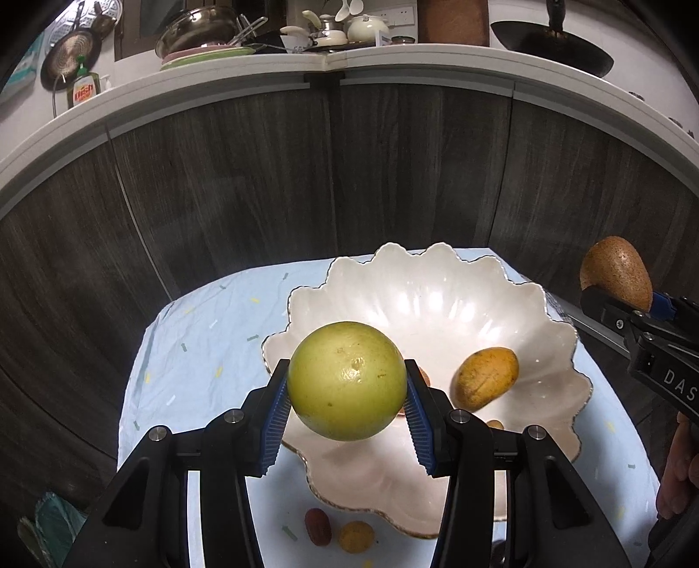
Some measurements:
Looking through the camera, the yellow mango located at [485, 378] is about 0.200m away.
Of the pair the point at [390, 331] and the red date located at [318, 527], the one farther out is the point at [390, 331].
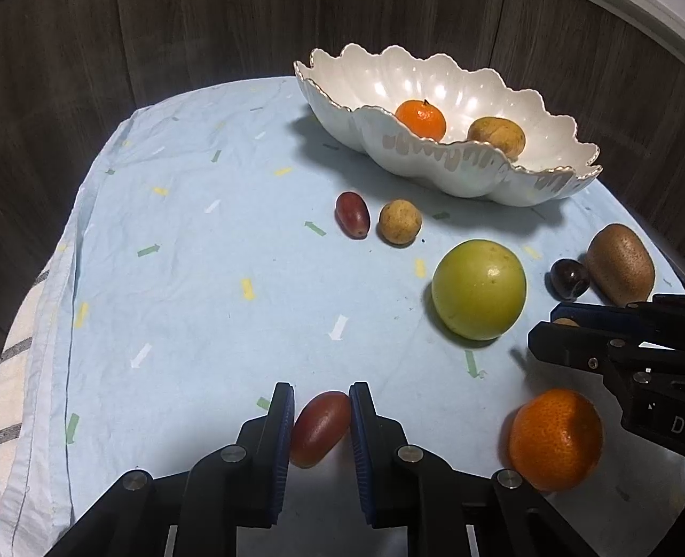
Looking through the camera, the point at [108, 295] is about 0.146m away.
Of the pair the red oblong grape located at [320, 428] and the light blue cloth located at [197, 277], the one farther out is the light blue cloth.
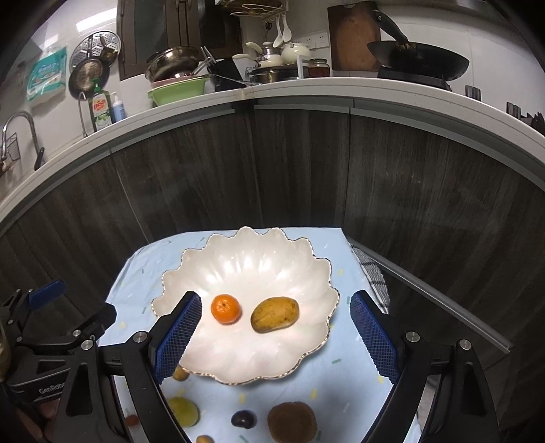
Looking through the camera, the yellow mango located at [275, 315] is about 0.283m away.
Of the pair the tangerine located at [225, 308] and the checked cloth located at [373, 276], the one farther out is the checked cloth.
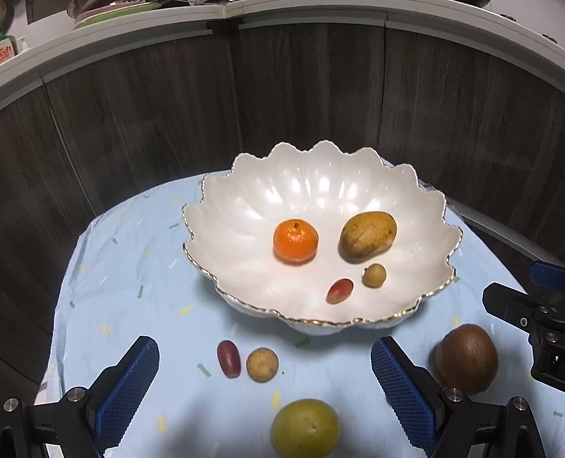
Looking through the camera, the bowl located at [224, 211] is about 0.309m away.
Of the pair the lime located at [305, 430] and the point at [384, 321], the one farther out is the point at [384, 321].
